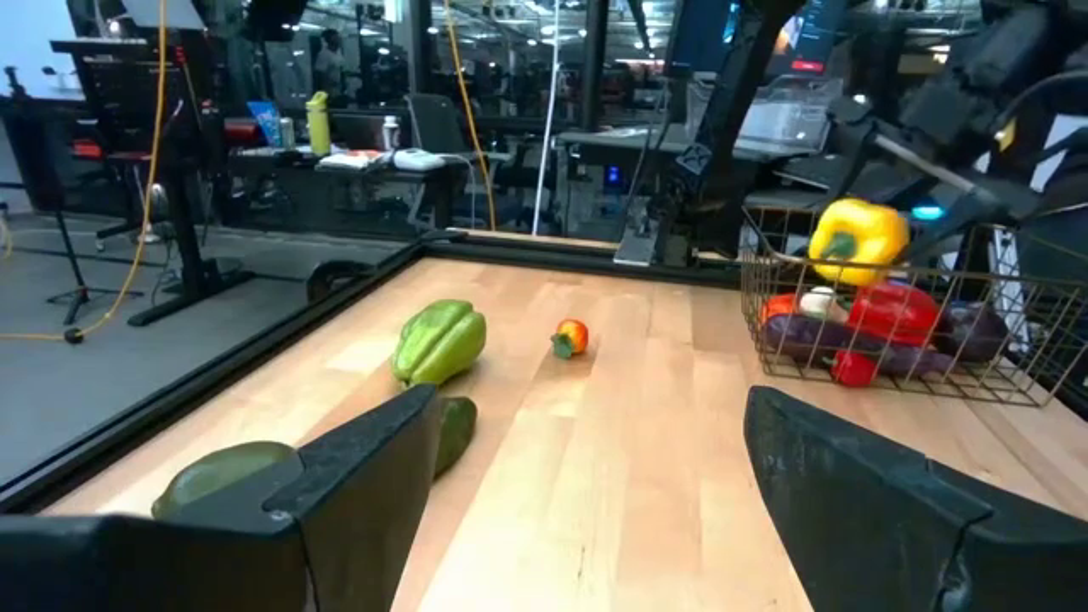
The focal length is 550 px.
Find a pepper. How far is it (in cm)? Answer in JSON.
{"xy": [444, 334], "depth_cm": 46.6}
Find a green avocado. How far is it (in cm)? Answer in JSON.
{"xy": [225, 466], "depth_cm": 30.3}
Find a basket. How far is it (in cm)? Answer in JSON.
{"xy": [1010, 362], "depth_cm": 56.3}
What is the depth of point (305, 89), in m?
3.546
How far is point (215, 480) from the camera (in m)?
0.294
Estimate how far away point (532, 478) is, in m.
0.372
